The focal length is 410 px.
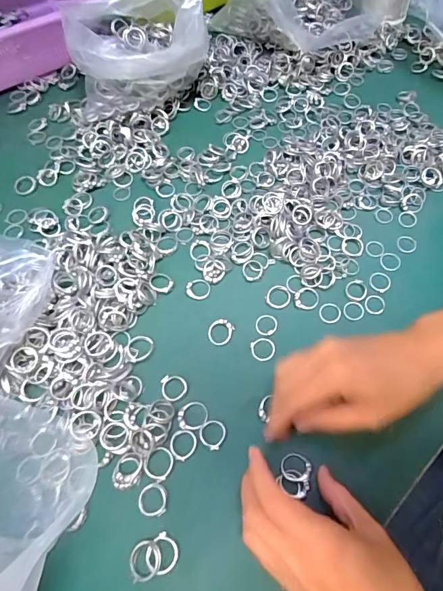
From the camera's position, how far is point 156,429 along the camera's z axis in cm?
34.2

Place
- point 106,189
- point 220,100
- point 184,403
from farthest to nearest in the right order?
point 220,100
point 106,189
point 184,403

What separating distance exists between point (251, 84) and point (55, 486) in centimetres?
47.4

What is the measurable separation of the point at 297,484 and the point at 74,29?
49.0 centimetres

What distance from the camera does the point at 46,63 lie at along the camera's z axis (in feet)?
1.791

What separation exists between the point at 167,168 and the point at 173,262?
12.3 cm

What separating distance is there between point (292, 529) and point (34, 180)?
42.2 cm

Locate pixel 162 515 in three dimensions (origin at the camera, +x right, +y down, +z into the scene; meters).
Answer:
(-0.039, 0.155, 0.320)

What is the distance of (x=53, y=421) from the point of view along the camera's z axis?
357 millimetres

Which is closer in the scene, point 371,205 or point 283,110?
point 371,205

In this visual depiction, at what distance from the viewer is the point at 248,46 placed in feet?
1.788

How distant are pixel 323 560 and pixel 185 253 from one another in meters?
0.275

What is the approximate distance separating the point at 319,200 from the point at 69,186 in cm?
27.5

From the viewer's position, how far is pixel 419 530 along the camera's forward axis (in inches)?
15.77

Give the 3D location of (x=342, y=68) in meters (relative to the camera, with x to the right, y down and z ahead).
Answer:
(0.162, -0.305, 0.509)

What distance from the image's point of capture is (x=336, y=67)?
511 millimetres

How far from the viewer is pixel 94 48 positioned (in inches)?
17.44

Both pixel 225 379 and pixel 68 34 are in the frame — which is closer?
pixel 225 379

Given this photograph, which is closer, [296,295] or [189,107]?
[296,295]

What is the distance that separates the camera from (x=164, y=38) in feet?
1.562

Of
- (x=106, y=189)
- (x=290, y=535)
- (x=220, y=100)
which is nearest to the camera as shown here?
(x=290, y=535)

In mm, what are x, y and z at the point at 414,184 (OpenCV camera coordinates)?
(211, -122, 416)

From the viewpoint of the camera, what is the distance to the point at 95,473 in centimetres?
33.9
